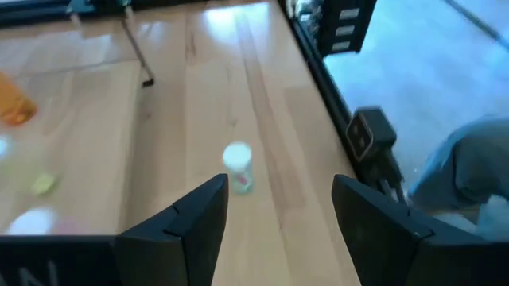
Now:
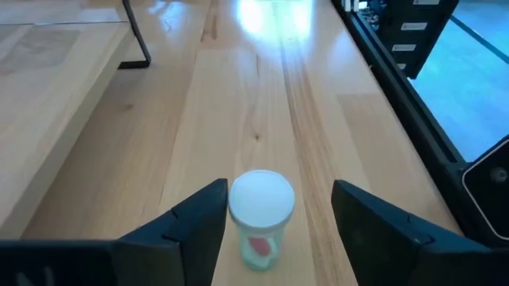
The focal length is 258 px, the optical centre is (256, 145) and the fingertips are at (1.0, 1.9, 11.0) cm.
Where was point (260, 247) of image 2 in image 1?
[241, 180]
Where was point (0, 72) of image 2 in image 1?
[70, 113]
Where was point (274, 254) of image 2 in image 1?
[249, 183]
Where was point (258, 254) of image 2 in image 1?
[241, 184]
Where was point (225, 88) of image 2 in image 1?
[209, 94]
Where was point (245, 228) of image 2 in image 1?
[232, 170]
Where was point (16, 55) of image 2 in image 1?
[75, 96]
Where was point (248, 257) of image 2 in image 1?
[236, 186]
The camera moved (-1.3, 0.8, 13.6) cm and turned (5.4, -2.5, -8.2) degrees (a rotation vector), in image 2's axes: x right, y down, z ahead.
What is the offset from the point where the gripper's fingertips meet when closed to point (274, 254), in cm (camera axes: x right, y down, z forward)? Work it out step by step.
In image 1: (249, 183)
Lens distortion: small
With the camera's turn undone = (249, 183) rotated by (-5.4, 2.5, 8.2) degrees = (253, 208)
Disparity in y = 208 - 254 = -46 px
Pixels from centre = 208 - 145 = 63 px
Depth = (focal length * move down - pixels from centre * move ahead) / disparity = (258 * 0.8 - 63 * 13.6) / (-46) = (206.4 - 856.8) / (-46) = -650.4 / (-46) = 14.1 cm
Right of the camera = (x - centre x) * depth / focal length = (274 - 256) * 14.1 / 258 = 1.0 cm
Down from the camera = (y - centre y) * depth / focal length = (254 - 145) * 14.1 / 258 = 6.0 cm
Offset = (right, down, depth) - fingertips = (1.0, 6.0, 14.1) - (1.0, 1.9, 11.0) = (0.0, 4.1, 3.1) cm
Between the fingers? no
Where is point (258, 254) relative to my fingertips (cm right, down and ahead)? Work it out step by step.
In image 1: (241, 184)
Lens distortion: small
With the camera's turn undone = (241, 184) rotated by (-5.4, 2.5, 8.2) degrees = (245, 207)
Disparity in y = 207 - 254 = -47 px
Pixels from centre = 207 - 145 = 62 px
Depth = (focal length * move down - pixels from centre * move ahead) / disparity = (258 * 0.8 - 62 * 13.6) / (-47) = (206.4 - 843.2) / (-47) = -636.8 / (-47) = 13.5 cm
Right of the camera = (x - centre x) * depth / focal length = (258 - 256) * 13.5 / 258 = 0.1 cm
Down from the camera = (y - centre y) * depth / focal length = (254 - 145) * 13.5 / 258 = 5.7 cm
Offset = (right, down, depth) - fingertips = (0.1, 5.7, 13.5) - (1.0, 1.9, 11.0) = (-0.9, 3.8, 2.5) cm
Between the fingers? no
